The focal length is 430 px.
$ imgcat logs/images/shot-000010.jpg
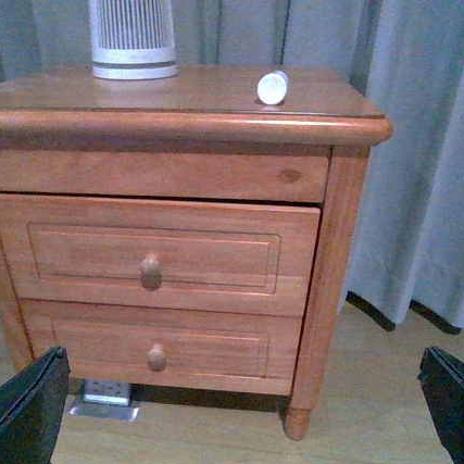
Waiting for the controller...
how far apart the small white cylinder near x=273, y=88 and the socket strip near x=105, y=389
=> Looks like 20.9 in.
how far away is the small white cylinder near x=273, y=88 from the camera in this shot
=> Looks like 17.1 in.
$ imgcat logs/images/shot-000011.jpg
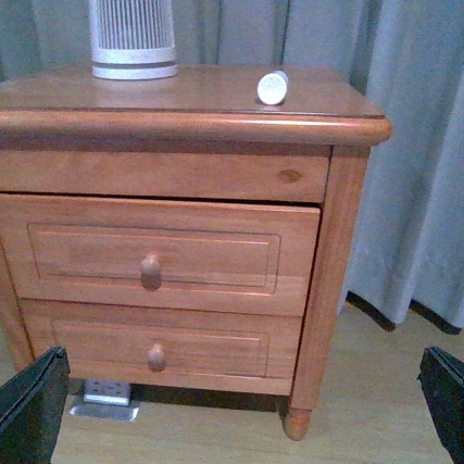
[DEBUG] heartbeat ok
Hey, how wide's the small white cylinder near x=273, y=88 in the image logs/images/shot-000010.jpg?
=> Something like 1.2 in.
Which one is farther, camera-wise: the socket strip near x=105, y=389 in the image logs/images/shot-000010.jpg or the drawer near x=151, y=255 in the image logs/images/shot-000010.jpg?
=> The socket strip, I'd say.
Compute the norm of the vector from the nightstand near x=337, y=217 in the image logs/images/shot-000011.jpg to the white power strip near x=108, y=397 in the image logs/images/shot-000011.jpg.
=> roughly 19.0 in
